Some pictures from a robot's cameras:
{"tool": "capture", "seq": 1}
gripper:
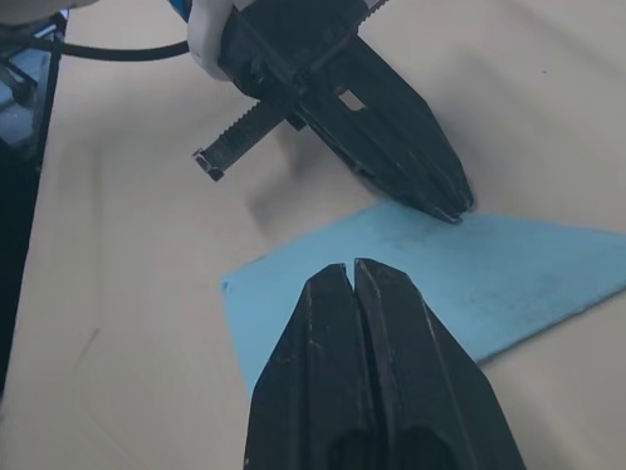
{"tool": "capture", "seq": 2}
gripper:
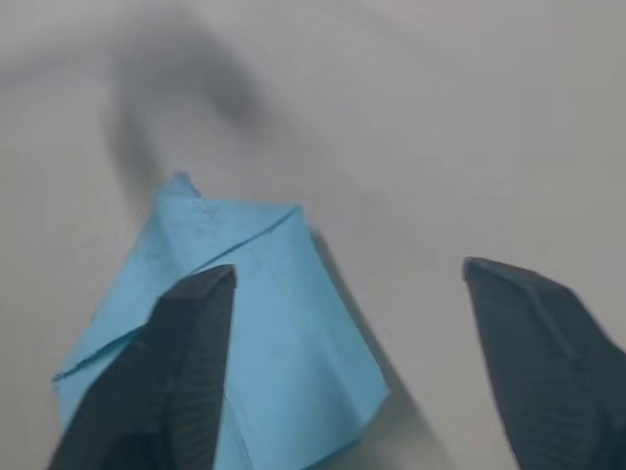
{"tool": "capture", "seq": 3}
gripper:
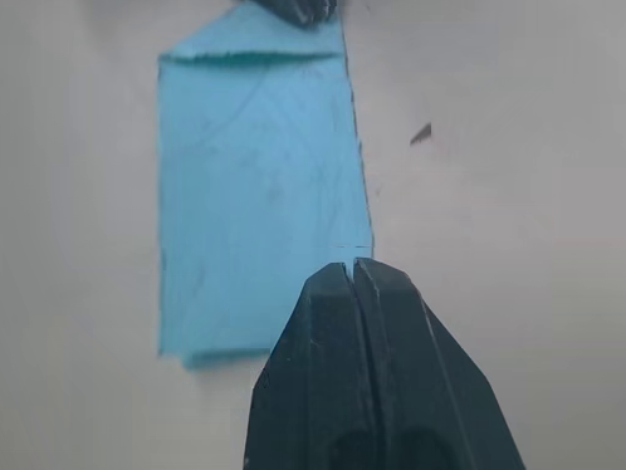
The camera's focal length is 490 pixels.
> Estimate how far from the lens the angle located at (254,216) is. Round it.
12 cm
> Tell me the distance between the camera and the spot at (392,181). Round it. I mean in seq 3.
13 cm
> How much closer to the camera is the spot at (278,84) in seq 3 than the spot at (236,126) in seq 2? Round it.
11 cm
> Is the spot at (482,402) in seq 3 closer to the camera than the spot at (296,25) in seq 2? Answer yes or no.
yes
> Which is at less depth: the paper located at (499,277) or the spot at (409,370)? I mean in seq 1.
the spot at (409,370)
